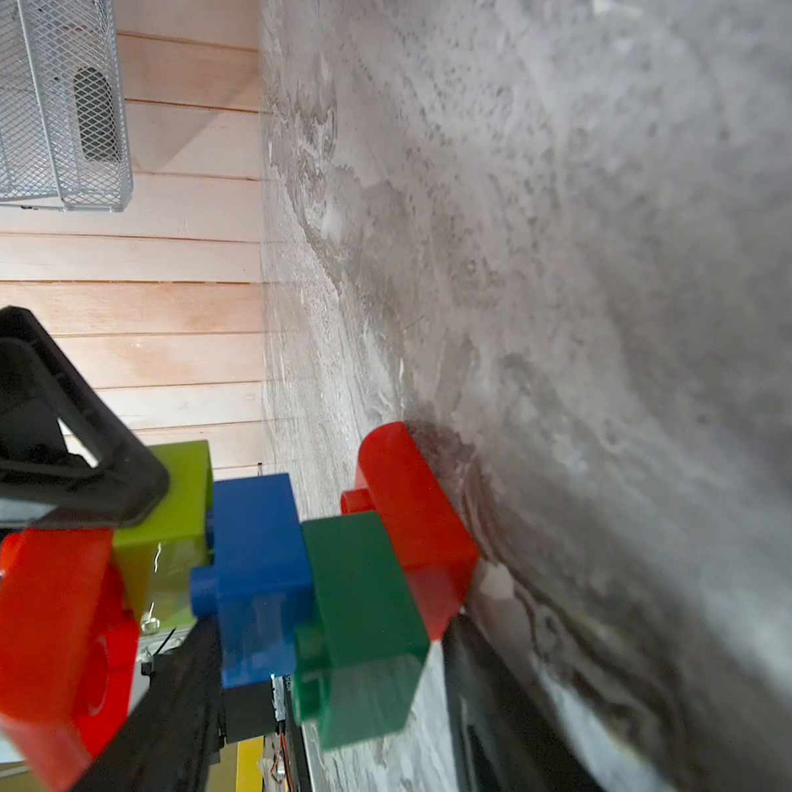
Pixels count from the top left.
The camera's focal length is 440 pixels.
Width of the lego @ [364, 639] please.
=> 24 mm
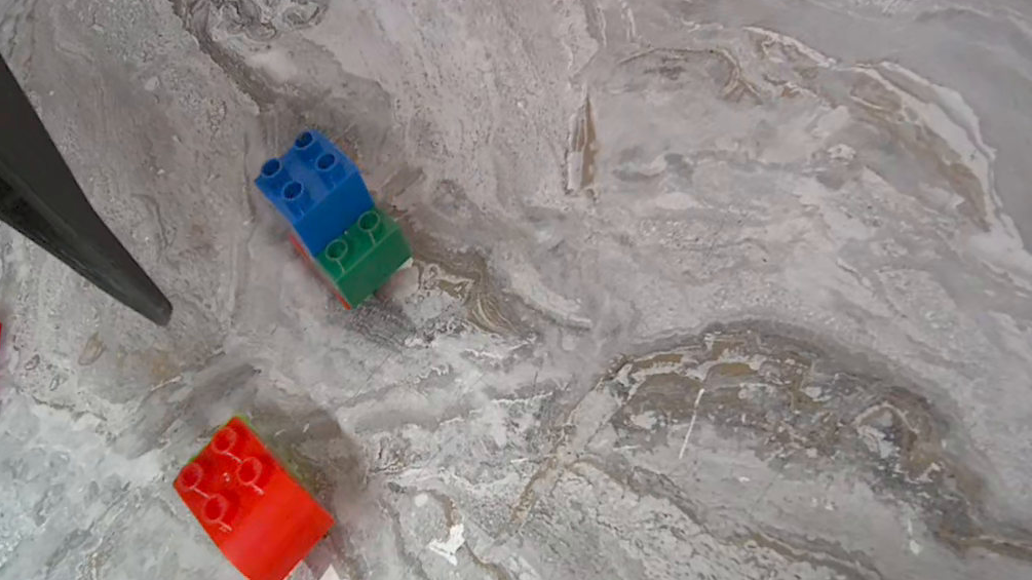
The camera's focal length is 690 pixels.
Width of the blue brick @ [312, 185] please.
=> 32 mm
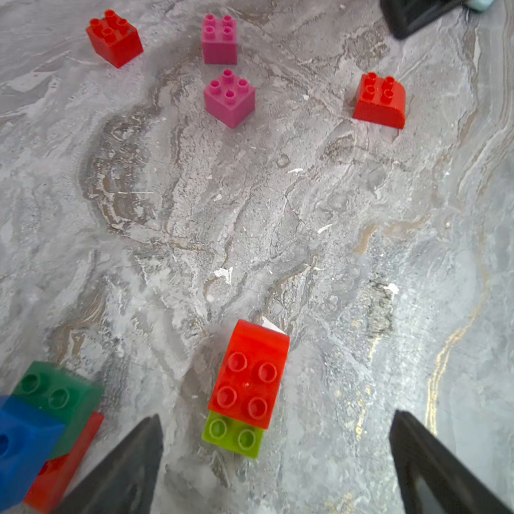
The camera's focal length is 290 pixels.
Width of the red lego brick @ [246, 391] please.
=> 31 mm
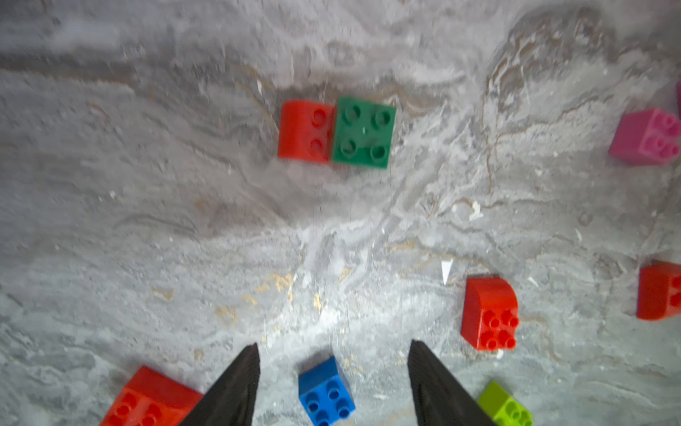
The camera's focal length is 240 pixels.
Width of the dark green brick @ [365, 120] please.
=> 32 mm
